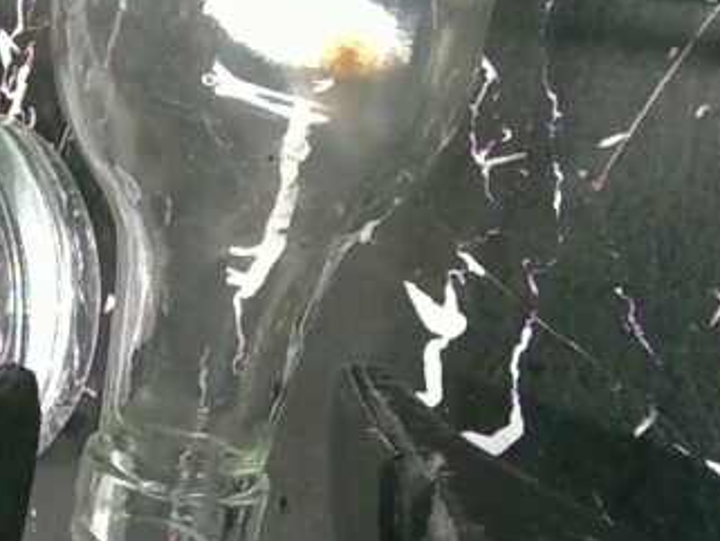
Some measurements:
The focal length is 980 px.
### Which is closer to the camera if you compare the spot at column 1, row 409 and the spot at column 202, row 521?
spot at column 1, row 409

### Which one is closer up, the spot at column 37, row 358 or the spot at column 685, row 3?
spot at column 685, row 3

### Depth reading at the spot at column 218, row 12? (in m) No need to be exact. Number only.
0.12

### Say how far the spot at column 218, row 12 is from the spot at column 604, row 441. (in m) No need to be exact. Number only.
0.09

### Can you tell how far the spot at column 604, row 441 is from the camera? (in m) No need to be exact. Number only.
0.16

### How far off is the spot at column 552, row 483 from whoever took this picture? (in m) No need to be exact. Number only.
0.16

